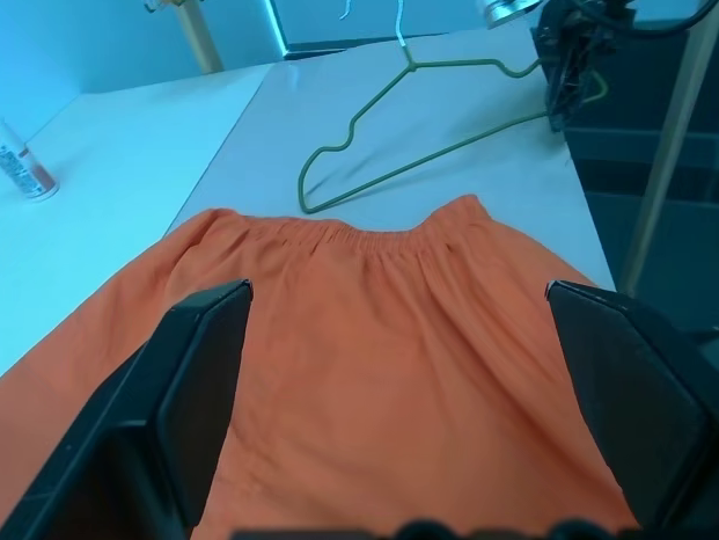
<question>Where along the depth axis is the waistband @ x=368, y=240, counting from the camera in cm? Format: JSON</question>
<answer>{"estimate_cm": 35}</answer>
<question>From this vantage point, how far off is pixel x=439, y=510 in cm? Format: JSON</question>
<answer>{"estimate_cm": 21}</answer>
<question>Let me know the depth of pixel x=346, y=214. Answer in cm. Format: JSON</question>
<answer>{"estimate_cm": 41}</answer>
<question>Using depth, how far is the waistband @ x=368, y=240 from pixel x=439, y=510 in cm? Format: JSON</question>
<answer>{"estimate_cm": 20}</answer>
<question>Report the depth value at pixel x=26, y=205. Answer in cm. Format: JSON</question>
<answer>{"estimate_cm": 55}</answer>
